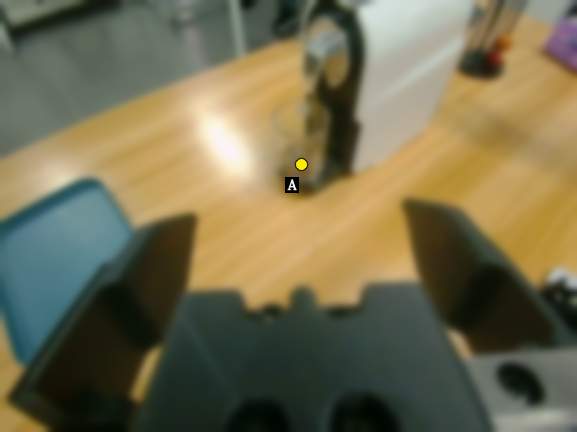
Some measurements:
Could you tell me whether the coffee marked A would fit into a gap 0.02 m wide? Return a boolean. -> False
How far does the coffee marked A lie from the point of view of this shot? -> Around 0.352 m
